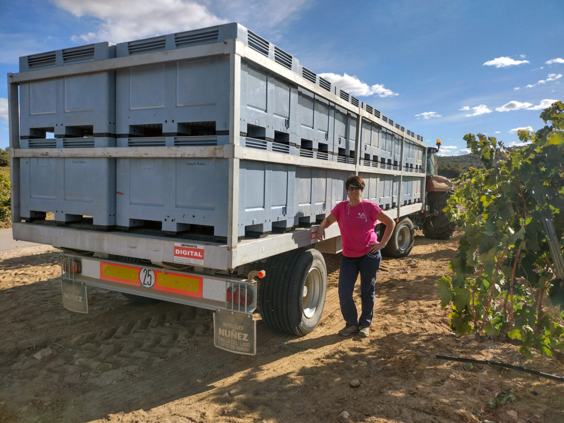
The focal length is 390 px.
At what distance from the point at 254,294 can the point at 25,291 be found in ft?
13.9

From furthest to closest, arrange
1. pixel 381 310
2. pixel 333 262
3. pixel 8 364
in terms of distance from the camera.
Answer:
pixel 333 262 → pixel 381 310 → pixel 8 364

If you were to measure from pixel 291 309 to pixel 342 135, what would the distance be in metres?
2.26

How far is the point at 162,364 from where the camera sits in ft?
11.9

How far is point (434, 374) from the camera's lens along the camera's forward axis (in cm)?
334

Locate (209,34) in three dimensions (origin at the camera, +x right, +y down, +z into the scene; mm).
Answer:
(-548, -1336, 2988)

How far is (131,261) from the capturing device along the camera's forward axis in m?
3.83

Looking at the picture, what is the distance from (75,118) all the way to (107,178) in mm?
687

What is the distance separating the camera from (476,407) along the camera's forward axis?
9.27 ft

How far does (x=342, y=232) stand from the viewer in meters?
4.31

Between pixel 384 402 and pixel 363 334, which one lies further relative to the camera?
pixel 363 334

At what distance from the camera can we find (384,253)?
26.9 ft

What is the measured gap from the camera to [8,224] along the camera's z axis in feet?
40.2

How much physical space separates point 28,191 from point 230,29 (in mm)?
2611

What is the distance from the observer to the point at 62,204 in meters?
3.70

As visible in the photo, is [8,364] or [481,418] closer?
[481,418]

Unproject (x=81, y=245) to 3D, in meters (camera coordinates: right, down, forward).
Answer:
(-1.79, 0.30, 3.51)

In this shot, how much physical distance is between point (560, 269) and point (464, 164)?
2322 inches

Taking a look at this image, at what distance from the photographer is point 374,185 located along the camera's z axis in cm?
605

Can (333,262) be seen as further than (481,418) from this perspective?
Yes

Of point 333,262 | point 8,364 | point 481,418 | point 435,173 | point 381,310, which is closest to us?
point 481,418

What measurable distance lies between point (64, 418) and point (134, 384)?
0.57 m

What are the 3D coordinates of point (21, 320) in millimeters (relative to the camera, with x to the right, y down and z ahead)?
(-3007, 1263, 4562)
